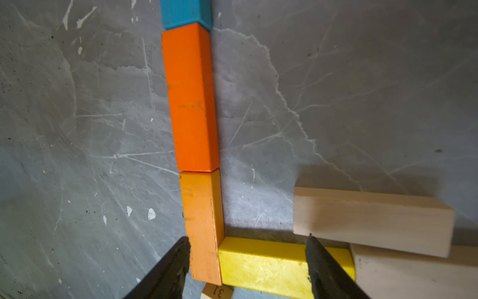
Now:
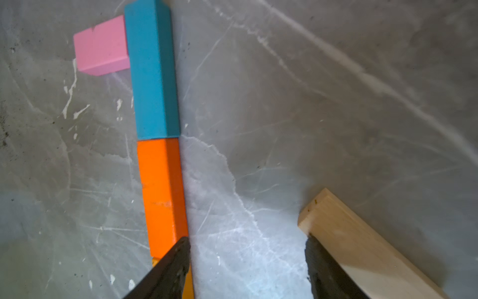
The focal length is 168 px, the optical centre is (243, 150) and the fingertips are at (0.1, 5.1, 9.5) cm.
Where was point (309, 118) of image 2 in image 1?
out of view
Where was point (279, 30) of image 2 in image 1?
out of view
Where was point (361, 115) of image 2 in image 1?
out of view
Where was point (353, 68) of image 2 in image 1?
out of view
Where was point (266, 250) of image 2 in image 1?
[310, 153]
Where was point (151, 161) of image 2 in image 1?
[181, 54]
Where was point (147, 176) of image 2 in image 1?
[174, 74]
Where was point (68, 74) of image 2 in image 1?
out of view
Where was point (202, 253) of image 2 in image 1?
[234, 167]
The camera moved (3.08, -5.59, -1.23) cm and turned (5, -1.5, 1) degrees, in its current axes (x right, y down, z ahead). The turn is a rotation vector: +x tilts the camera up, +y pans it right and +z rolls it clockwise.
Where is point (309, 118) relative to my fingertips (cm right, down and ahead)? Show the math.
Match in image 1: out of view, so can't triangulate
Depth by eye ≈ 10.3 cm
Right of the camera ≈ 4.0 cm
Down from the camera ≈ -1.8 cm
Offset = (right, down, depth) - fingertips = (4.0, -1.8, 10.3) - (0.1, 5.1, 9.5) = (3.9, -6.9, 0.8) cm
Would the fingertips close on that exact spot? no
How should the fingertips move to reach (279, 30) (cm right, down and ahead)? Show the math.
Match in image 1: out of view, so can't triangulate
Depth by eye ≈ 10.4 cm
Right of the camera ≈ 2.2 cm
Down from the camera ≈ -6.9 cm
Offset = (right, down, depth) - fingertips = (2.2, -6.9, 10.4) - (0.1, 5.1, 9.5) = (2.1, -12.0, 0.9) cm
Would the fingertips close on that exact spot? no
